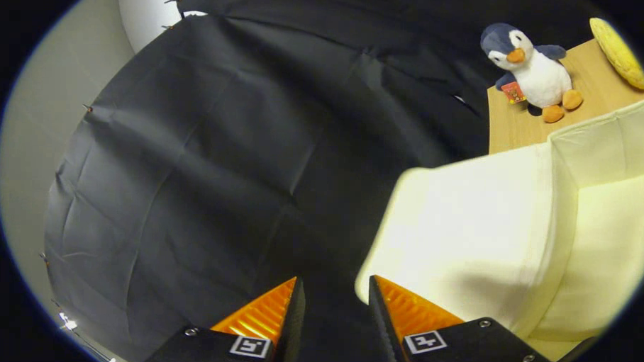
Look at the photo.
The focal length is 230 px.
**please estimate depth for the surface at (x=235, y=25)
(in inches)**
27.1 in.

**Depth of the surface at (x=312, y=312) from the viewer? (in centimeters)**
54.9 cm.

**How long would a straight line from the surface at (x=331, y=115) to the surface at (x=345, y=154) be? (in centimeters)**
15.1 cm.

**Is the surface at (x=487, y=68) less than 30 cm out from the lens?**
Nope.

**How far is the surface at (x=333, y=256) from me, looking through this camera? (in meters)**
0.606 m.

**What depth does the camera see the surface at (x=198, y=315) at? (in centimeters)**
49.6 cm.

